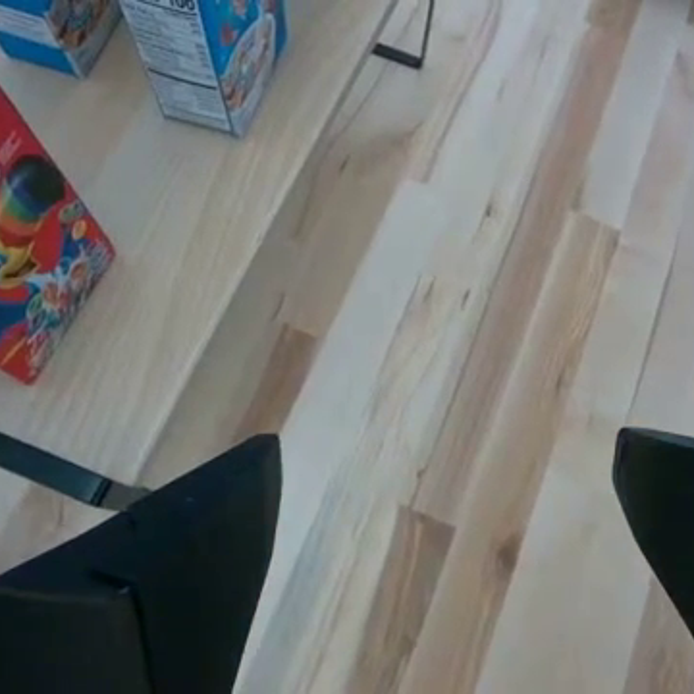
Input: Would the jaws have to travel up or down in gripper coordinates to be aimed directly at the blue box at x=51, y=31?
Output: up
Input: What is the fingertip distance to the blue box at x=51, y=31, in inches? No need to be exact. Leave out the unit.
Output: 12
